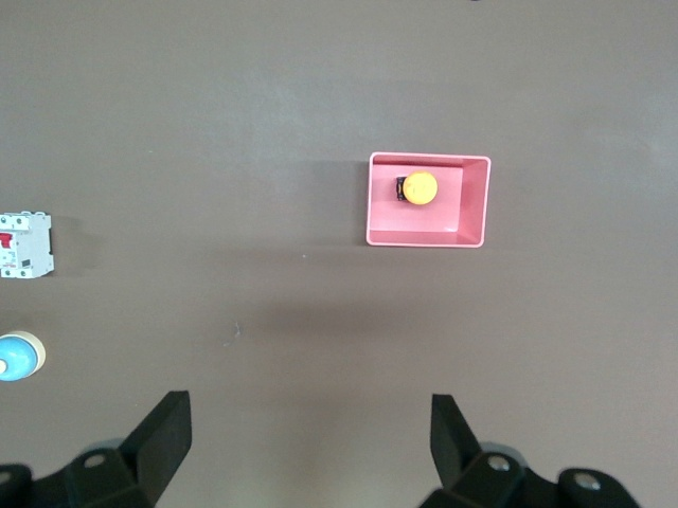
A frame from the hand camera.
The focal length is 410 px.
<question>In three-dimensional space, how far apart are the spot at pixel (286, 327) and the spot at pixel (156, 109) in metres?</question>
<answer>0.332 m</answer>
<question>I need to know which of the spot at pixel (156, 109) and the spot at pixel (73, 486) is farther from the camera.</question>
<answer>the spot at pixel (156, 109)</answer>
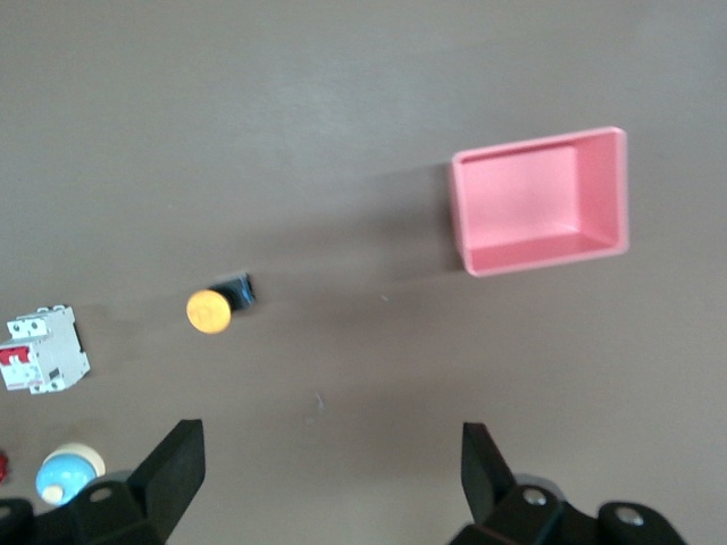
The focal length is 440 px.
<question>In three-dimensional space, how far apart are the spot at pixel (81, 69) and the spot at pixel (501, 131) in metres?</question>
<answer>0.405 m</answer>
